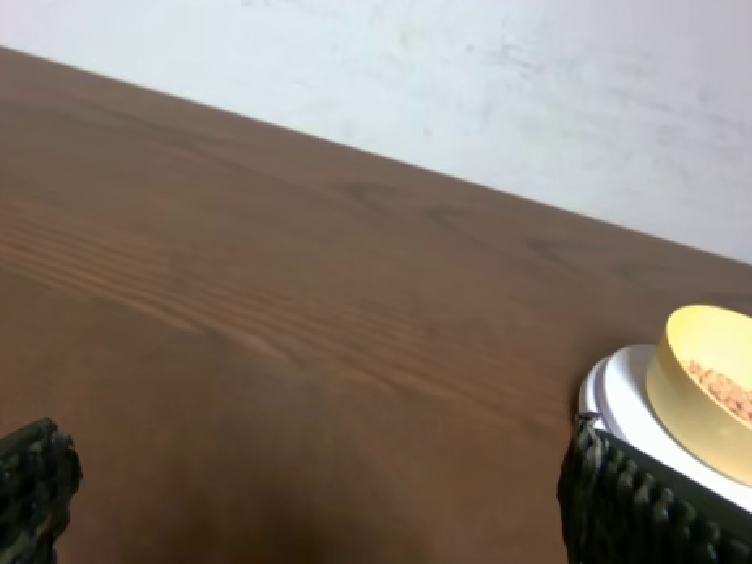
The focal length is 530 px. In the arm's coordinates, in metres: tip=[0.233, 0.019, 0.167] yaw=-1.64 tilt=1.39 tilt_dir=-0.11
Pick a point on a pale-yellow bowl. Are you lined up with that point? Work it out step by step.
Pale-yellow bowl: pixel (717, 337)
Spot straight below the gripper: below the image
Gap right in the image ≈ 0.297 m
Gap up in the image ≈ 0.201 m
Image right, in the arm's axes = (cos(yaw), sin(yaw)) = (cos(-1.64), sin(-1.64)) = (-0.069, -0.998)
Image up, in the arm's axes = (-sin(yaw), cos(yaw)) = (0.998, -0.069)
Move = gap right × image right + gap up × image up = 0.297 × (-0.069, -0.998) + 0.201 × (0.998, -0.069) = (0.180, -0.310) m
Goal = tip + move = (0.233, 0.019) + (0.180, -0.310) = (0.413, -0.291) m
Length of the move = √(0.180² + (-0.310)²) = 0.358 m
Lined up (within 0.02 m)? 0.358 ≥ 0.02, so no
